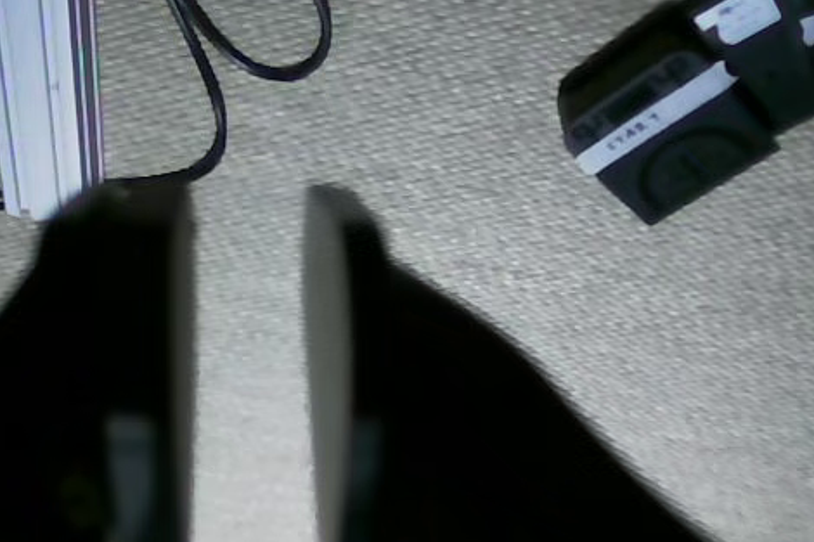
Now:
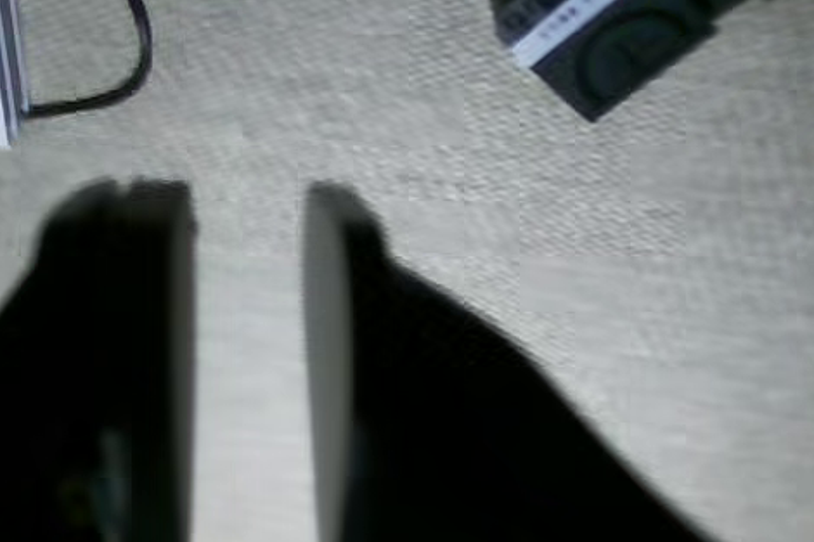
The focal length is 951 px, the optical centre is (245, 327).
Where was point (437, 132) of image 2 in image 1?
[497, 223]
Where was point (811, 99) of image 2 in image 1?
out of view
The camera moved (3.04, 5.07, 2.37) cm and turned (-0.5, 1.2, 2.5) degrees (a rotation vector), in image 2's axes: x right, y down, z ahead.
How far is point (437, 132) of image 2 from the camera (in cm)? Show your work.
In image 1: (497, 223)
Lens distortion: small
With the camera's turn undone = (497, 223) rotated by (0.5, -1.2, -2.5) degrees = (471, 205)
Disparity in y = 205 - 132 = 73 px
Pixels from centre = 205 - 327 = -122 px
Depth = (focal length * move down - pixels from centre * move ahead) / disparity = (951 * 5.07 - (-122) * 2.37) / 73 = (4821.57 - (-289.14)) / 73 = 5110.71 / 73 = 70.0 cm
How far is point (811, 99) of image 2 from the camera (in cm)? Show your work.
In image 1: out of view, so can't triangulate
Depth ~ 64.6 cm
